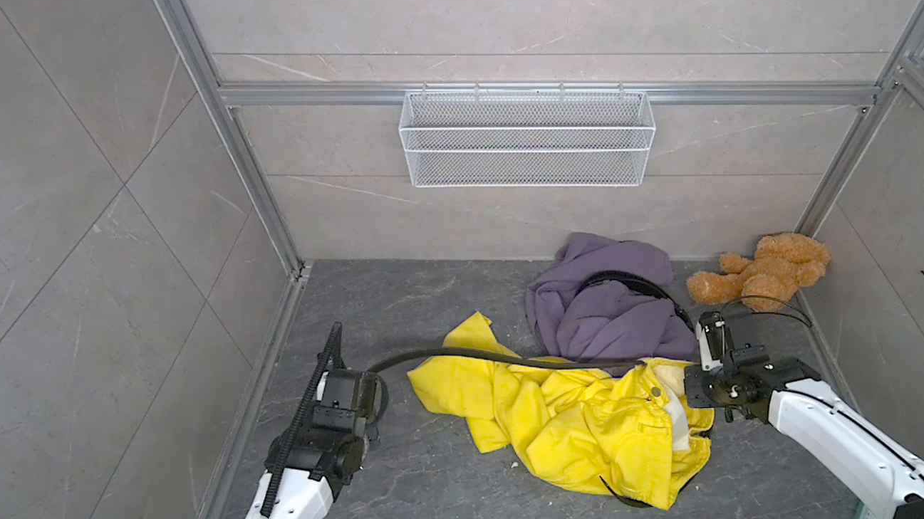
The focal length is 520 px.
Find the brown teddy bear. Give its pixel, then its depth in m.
(781, 265), 1.109 m
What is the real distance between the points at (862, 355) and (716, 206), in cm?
41.7
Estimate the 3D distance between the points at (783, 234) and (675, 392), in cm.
54.7
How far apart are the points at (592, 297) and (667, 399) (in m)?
0.332
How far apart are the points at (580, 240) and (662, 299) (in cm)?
23.2
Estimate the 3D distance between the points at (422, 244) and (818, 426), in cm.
93.2
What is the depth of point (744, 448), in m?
0.940
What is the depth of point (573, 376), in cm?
97.4
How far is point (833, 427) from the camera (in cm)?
53.1
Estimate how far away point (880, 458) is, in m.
0.483
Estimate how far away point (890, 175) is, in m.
0.957
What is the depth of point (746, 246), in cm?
123.2
